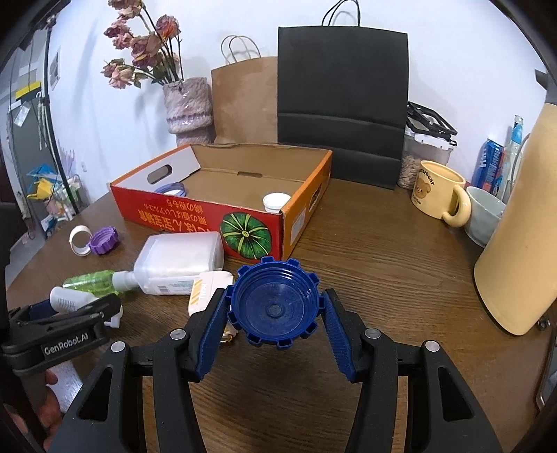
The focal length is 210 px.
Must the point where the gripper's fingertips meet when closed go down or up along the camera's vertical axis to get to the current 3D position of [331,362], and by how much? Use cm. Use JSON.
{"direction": "down", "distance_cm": 6.1}

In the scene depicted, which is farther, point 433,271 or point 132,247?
point 132,247

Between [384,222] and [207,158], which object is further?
[207,158]

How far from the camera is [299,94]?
1.117ft

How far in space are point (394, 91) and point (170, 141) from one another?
703 mm

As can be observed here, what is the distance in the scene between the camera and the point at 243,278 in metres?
0.117

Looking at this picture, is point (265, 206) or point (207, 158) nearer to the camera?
point (265, 206)

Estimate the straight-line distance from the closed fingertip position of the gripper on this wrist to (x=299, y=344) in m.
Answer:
0.059

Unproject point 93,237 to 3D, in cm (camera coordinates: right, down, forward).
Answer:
(-28.6, 0.2, 24.7)

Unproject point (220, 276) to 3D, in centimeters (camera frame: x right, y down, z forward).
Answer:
(-4.3, 3.1, 16.4)

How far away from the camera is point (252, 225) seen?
0.194 m

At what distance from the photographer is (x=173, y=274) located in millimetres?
174

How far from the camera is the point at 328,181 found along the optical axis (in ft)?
1.191

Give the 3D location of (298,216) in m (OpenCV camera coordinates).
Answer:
(0.024, -0.020, 0.220)

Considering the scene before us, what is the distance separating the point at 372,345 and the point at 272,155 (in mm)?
369

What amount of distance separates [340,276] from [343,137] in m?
0.278

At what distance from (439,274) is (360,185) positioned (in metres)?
0.234

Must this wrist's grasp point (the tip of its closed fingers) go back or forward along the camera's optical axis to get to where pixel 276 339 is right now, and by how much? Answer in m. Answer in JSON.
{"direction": "back", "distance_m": 0.034}

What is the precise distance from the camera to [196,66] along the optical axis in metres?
0.447

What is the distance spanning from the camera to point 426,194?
0.936 feet

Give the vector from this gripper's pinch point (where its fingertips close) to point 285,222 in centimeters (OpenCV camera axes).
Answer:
(0.8, -4.8, 5.6)

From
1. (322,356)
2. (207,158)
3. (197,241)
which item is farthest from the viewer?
(207,158)

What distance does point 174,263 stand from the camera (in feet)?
0.586

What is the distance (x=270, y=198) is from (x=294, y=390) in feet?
0.813

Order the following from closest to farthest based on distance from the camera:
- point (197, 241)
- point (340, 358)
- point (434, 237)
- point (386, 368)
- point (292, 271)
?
point (386, 368), point (340, 358), point (292, 271), point (197, 241), point (434, 237)

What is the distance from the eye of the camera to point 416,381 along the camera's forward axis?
0.052m

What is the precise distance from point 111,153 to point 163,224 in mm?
986
